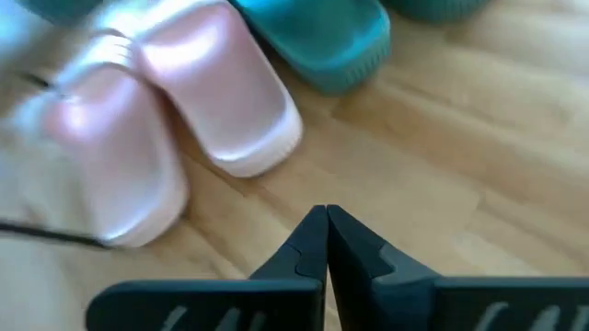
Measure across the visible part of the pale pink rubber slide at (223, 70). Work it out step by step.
Actual size ≈ 8.2 cm
Edges: (177, 106), (256, 45)
Apparent size = √((256 - 177)² + (106 - 45)²) = 100 px
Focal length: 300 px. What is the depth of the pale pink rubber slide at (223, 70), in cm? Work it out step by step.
Depth = focal length × actual size / apparent size = 300 × 8.2 / 100 = 24.6 cm
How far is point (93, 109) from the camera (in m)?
0.27
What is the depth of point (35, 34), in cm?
41.9
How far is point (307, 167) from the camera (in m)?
0.22
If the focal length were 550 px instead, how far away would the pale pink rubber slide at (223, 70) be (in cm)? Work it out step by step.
Depth = focal length × actual size / apparent size = 550 × 8.2 / 100 = 45.1 cm
